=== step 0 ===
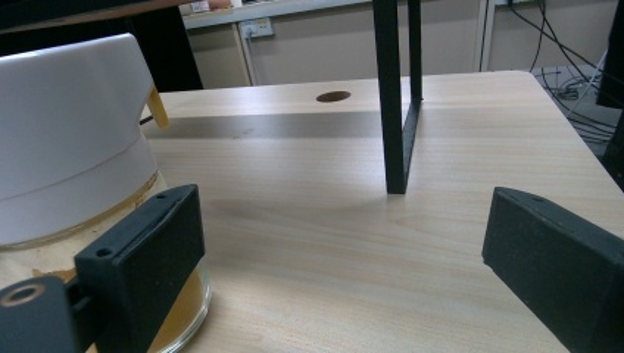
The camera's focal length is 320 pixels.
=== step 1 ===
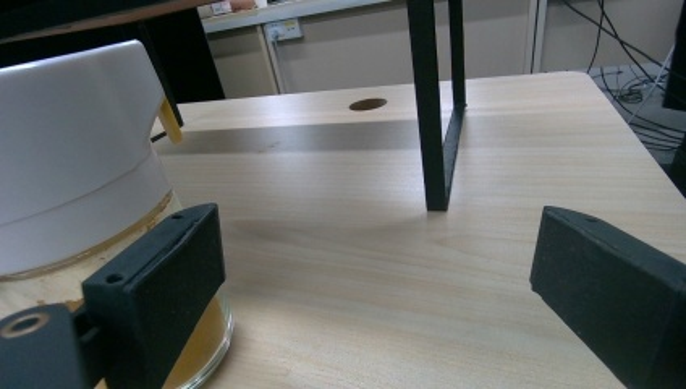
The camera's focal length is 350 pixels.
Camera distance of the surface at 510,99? 0.48 m
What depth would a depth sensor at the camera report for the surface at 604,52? 1.22 m
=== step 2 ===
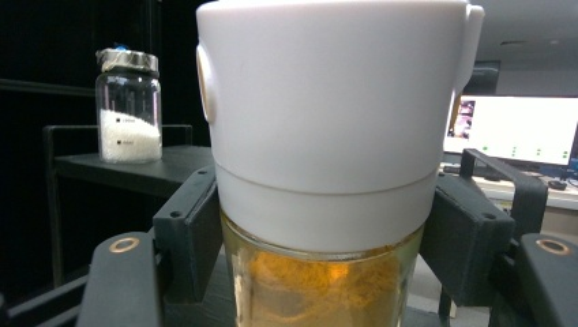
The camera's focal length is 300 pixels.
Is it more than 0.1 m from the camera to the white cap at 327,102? No
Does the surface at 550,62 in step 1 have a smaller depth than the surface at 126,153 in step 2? No
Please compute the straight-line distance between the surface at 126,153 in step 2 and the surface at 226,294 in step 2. 0.18 m
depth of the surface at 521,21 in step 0 1.21 m
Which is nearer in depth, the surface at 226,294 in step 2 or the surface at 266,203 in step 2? The surface at 266,203 in step 2
